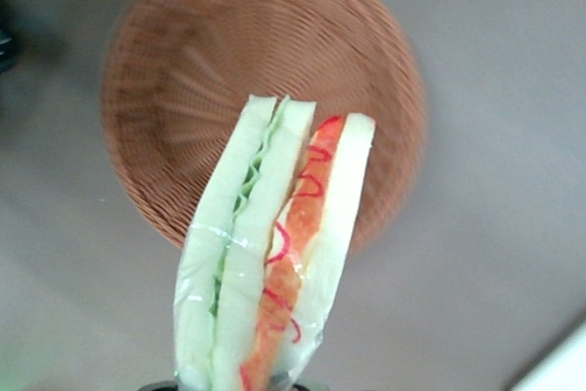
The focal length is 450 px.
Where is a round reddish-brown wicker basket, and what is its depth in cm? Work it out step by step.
Pixel: (236, 21)
Opposite edges: (102, 92), (422, 98)
Size in pixels = sqrt((422 - 102)^2 + (98 - 92)^2) = 320 px
True size ≈ 28.6 cm
Distance = focal length * true size / size in pixels = 450 * 28.6 / 320 = 40.2 cm
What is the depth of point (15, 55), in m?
0.460
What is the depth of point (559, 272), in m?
0.461
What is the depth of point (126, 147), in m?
0.438
